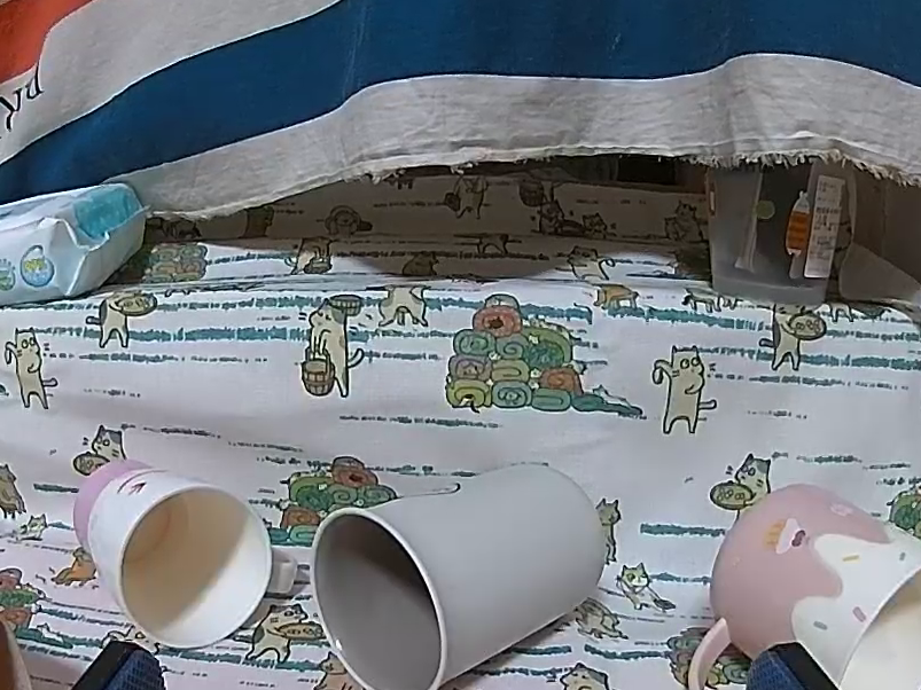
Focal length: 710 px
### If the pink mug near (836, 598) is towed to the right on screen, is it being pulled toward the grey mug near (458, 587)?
No

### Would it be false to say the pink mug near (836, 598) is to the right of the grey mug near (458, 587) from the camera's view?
No

